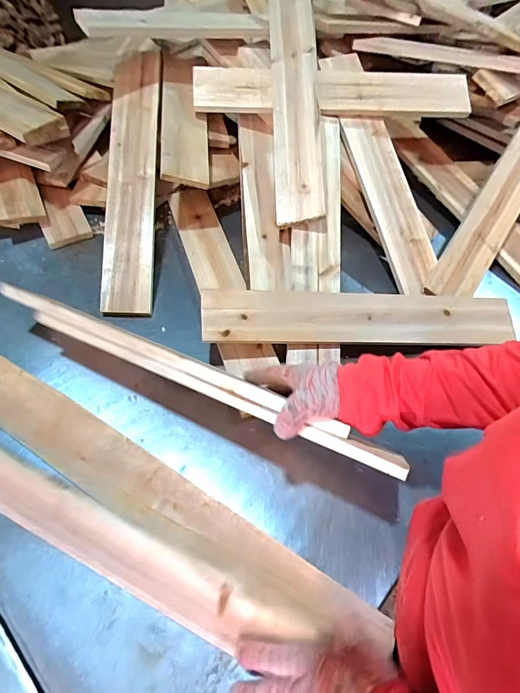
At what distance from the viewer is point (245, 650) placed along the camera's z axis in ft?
1.201

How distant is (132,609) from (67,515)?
0.122 meters

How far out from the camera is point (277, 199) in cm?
63.7

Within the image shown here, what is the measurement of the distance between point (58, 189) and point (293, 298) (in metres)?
0.518

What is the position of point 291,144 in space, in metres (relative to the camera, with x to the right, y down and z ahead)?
(0.053, -0.334, 0.647)

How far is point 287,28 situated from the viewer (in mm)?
660

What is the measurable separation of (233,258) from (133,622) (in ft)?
1.751

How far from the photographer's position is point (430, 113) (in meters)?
0.697

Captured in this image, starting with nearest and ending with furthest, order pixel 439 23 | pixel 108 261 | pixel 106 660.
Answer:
pixel 106 660
pixel 108 261
pixel 439 23

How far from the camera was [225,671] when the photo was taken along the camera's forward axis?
15.62 inches

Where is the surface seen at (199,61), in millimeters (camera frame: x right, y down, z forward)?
(-112, -532, 729)

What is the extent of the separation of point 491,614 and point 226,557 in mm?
315

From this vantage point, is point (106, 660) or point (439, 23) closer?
point (106, 660)

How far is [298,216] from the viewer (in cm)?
61.9

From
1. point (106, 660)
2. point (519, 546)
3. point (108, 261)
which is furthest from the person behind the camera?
point (108, 261)

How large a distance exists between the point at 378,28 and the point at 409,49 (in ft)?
0.272

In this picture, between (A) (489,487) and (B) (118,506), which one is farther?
(B) (118,506)

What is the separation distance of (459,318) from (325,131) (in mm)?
402

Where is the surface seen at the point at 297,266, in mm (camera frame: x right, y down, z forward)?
(58, -125, 616)

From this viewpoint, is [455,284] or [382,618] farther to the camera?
[455,284]

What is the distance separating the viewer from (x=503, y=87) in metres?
0.743

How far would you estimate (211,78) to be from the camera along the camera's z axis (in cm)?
69.1

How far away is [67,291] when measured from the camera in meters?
0.665
